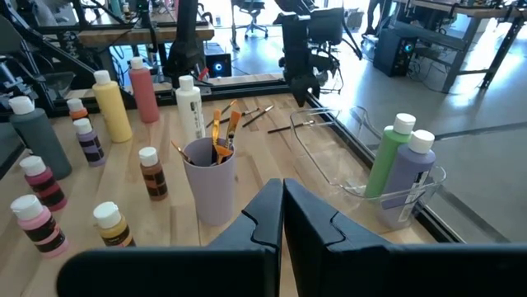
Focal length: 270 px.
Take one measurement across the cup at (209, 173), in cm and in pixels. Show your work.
Real size ≈ 14.2 cm
Edges: (209, 137), (209, 223)
Apparent size = 223 − 137 = 86 px
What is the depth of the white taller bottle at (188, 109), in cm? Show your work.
Real size ≈ 4.5 cm
Edges: (179, 111), (201, 107)
Apparent size = √((201 − 179)² + (111 − 107)²) = 22 px
Depth = focal length × real size ÷ apparent size = 270 × 4.5 ÷ 22 = 55.2 cm
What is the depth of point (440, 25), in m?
2.99
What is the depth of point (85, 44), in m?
1.50
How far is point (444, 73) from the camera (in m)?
3.04
